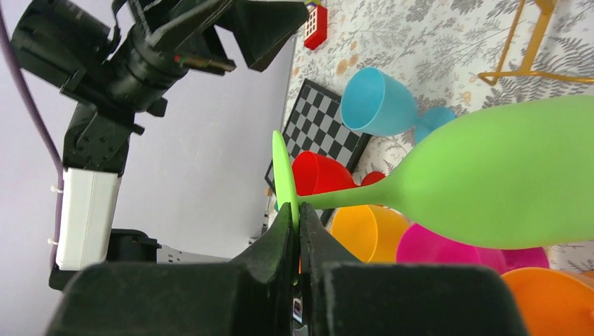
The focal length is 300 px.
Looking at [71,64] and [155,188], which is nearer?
[71,64]

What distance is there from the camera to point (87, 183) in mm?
341

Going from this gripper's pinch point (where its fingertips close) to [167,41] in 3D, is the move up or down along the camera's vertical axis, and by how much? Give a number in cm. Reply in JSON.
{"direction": "up", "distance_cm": 11.0}

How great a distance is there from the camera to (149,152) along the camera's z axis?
2.671 ft

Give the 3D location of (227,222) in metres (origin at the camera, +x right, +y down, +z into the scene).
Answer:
(-0.225, 0.160, 0.938)

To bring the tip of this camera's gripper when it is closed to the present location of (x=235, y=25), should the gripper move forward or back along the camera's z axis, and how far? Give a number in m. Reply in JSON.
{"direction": "forward", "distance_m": 0.136}

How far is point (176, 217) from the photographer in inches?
33.69

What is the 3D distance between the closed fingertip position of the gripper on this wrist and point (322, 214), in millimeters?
520

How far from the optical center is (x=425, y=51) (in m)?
0.529

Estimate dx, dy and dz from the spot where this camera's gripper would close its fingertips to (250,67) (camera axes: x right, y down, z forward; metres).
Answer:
(-0.046, -0.117, 0.139)

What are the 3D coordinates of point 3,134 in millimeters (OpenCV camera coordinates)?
(-649, -82, 656)

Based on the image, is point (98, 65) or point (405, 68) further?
point (405, 68)

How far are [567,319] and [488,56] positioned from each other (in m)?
0.356

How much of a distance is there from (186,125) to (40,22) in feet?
2.088

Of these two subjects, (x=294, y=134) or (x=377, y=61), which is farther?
(x=294, y=134)

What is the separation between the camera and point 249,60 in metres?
0.286

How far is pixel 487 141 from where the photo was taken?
13.9 cm

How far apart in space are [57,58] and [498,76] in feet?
1.690

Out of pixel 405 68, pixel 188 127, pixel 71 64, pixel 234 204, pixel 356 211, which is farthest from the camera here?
pixel 234 204

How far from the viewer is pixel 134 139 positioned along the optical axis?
793 millimetres

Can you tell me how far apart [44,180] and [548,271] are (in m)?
0.910

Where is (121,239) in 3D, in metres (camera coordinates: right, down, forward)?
(-0.284, 0.108, 0.479)

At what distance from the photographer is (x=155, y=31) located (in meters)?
0.211

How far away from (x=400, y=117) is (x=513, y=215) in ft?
0.909

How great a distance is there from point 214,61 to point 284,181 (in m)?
0.167

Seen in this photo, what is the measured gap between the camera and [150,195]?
81.6 centimetres

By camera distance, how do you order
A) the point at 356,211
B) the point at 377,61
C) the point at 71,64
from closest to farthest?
the point at 71,64 < the point at 356,211 < the point at 377,61
